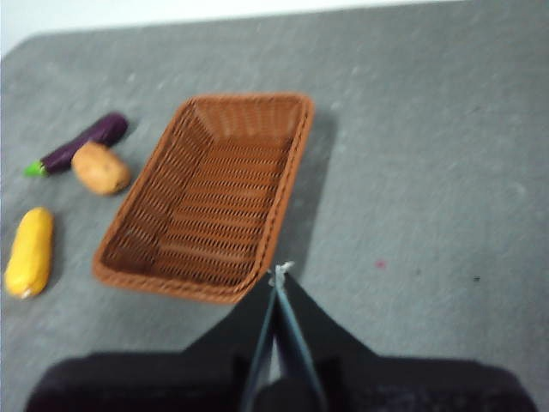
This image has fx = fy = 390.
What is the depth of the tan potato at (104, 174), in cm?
52.4
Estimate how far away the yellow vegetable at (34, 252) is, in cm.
48.0
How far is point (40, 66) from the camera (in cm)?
81.0
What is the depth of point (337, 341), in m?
0.09
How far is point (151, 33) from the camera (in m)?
0.79
